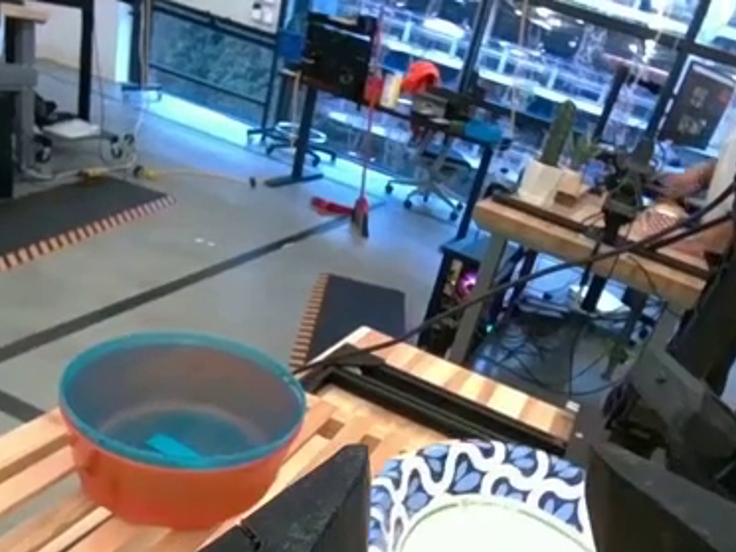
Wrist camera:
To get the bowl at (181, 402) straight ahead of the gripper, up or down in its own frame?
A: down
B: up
A
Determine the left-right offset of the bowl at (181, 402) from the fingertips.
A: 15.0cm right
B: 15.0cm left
B
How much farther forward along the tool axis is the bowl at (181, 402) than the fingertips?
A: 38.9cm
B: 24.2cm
B
